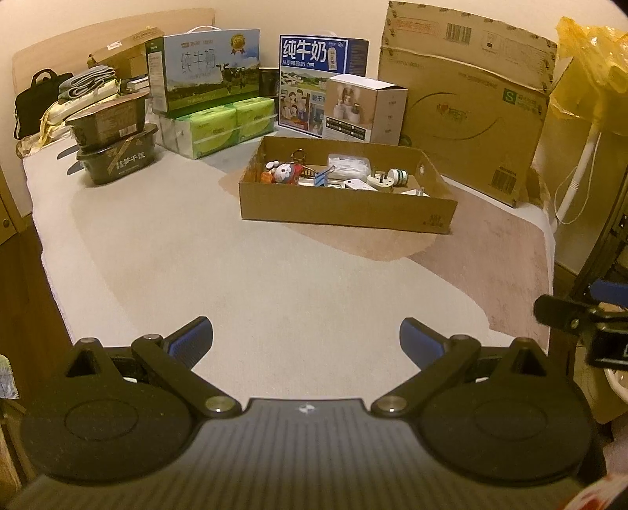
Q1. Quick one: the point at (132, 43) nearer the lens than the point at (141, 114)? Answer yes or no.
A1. no

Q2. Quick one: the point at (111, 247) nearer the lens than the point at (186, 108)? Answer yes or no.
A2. yes

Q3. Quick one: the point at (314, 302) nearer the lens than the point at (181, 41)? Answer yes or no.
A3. yes

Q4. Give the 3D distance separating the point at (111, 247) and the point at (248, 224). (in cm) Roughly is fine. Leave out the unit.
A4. 22

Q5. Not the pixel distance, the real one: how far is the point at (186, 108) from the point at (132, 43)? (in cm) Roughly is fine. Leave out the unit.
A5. 103

